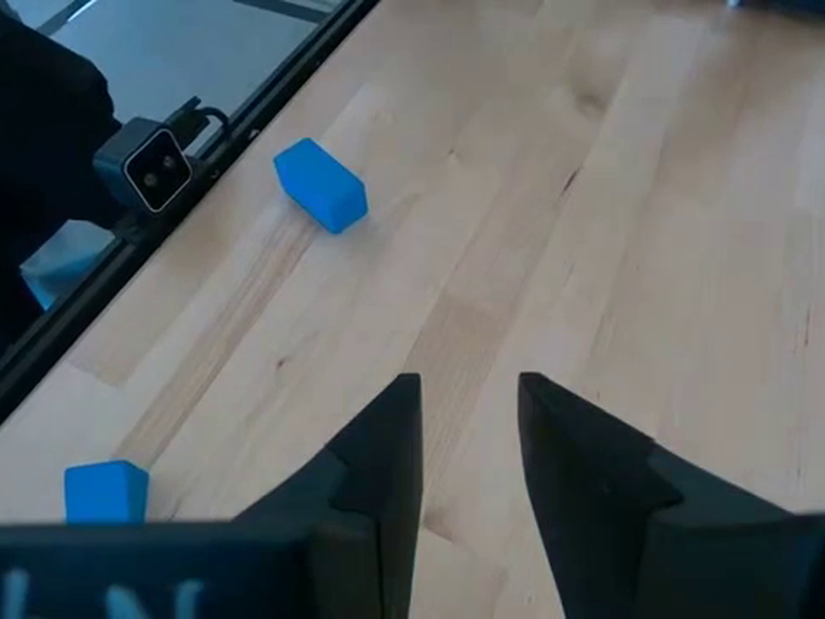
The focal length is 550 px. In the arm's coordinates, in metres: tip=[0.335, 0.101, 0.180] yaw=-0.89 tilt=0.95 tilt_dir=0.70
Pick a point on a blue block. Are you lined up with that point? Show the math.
Blue block: pixel (318, 181)
Spot straight below the gripper: (454, 563)
Offset right in the picture: about -0.083 m
Offset up in the picture: about 0.227 m
Picture right, in the arm's axes = (cos(yaw), sin(yaw)) = (cos(-0.89), sin(-0.89)) = (0.629, -0.777)
Picture up, in the arm's axes = (-sin(yaw), cos(yaw)) = (0.777, 0.629)
Move = offset right * picture right + offset up * picture up = -0.083 * (0.629, -0.777) + 0.227 * (0.777, 0.629) = (0.124, 0.207) m
Goal = tip + move = (0.335, 0.101) + (0.124, 0.207) = (0.459, 0.308) m
Length of the move = sqrt(0.124^2 + 0.207^2) = 0.241 m
Lined up (within 0.02 m)? 0.241 >= 0.02, so no
